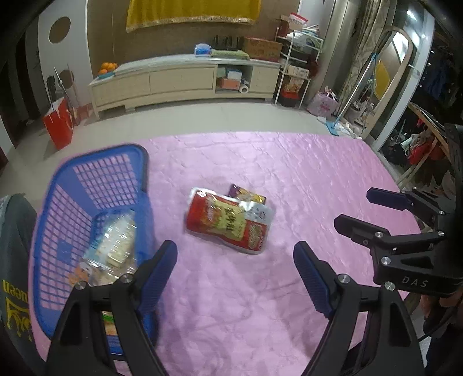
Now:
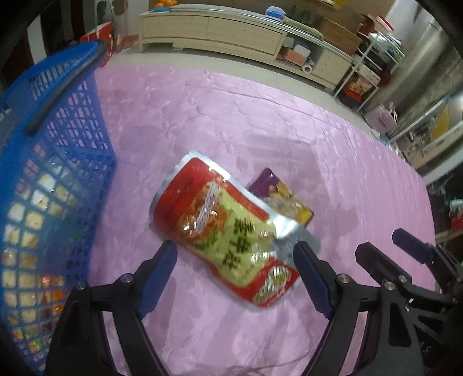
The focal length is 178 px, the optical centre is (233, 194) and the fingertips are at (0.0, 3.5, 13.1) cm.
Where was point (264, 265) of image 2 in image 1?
[245, 225]
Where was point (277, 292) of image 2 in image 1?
[259, 239]
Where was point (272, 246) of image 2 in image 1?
[245, 215]
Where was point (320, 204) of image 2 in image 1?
[269, 191]
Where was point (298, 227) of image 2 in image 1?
[256, 203]
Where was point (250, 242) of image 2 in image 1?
[235, 216]
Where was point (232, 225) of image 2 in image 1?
[224, 212]
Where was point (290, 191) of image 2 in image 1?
[247, 191]
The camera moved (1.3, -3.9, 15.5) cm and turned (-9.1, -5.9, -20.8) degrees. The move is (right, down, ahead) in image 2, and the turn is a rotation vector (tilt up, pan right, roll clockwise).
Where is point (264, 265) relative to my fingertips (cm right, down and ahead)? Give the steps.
Match in image 1: (245, 225)
Lens distortion: too large to triangulate
Estimated depth ~ 12.4 cm
Right of the camera ~ 2.3 cm
Down from the camera ~ 5.3 cm
From the fingertips = (right, down, depth) - fingertips = (2.3, 5.3, 12.4) - (0.0, 3.5, 13.1) = (2.3, 1.8, -0.7) cm
If I closed now, would that point be between the fingertips? maybe
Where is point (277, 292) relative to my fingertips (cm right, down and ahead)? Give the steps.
Match in image 1: (259, 239)
Lens distortion: too large to triangulate
Estimated depth ~ 12.5 cm
Right of the camera ~ 3.5 cm
Down from the camera ~ 8.0 cm
From the fingertips = (right, down, depth) - fingertips = (3.5, 8.0, 12.5) - (0.0, 3.5, 13.1) = (3.5, 4.5, -0.6) cm
If I closed now, would that point be between the fingertips? no
